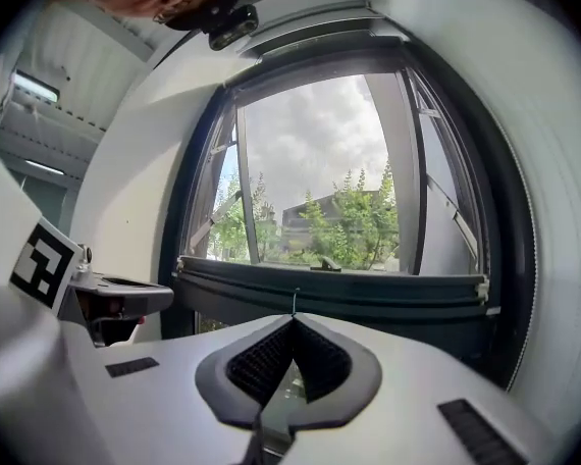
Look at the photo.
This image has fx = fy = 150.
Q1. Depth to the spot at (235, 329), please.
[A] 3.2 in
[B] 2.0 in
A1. [A]

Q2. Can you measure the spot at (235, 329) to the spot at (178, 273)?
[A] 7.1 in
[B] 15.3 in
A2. [B]

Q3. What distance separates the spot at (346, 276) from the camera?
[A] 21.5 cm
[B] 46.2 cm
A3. [A]

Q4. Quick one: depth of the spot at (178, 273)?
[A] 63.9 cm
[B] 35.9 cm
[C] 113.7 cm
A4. [B]

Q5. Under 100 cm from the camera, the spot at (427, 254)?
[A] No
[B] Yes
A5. [B]

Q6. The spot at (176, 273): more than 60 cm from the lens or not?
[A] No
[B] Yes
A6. [A]

